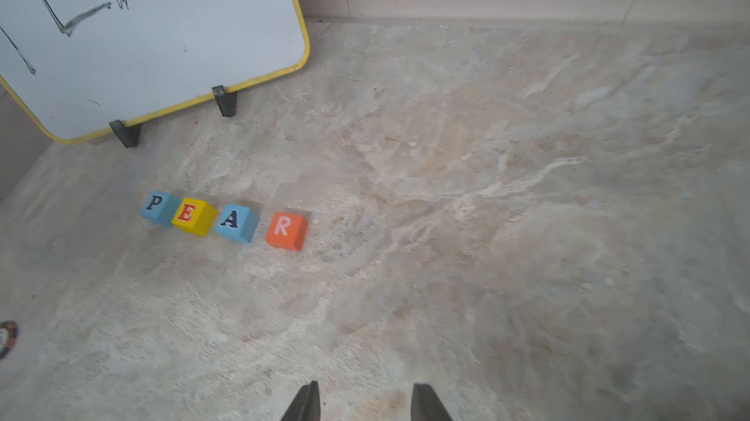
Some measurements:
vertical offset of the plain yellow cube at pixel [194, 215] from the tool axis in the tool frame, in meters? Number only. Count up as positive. -0.027
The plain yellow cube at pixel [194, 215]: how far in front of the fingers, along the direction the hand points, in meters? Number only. 0.208
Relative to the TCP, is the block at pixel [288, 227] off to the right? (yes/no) no
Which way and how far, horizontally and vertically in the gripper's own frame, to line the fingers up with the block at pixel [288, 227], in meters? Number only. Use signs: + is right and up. (-0.074, -0.027)
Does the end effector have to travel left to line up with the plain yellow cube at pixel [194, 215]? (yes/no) yes
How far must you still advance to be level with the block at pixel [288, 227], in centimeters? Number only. 18.2
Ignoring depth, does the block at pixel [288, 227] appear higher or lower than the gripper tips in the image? higher
